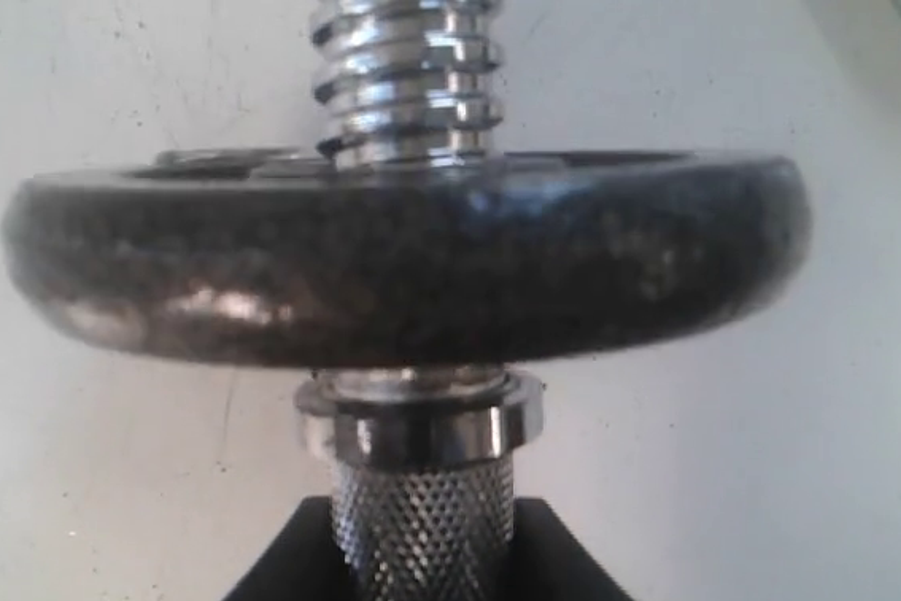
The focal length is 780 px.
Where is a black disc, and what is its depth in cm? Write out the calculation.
Pixel: (250, 258)
Edge pixels: (406, 365), (407, 173)
Size in pixels = √((407 - 406)² + (365 - 173)²) = 192 px
True size ≈ 1.5 cm
Depth = focal length · true size / size in pixels = 780 · 1.5 / 192 = 6.1 cm
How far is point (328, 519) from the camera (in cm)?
10.4
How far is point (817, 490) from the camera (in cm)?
18.0
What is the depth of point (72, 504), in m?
0.150
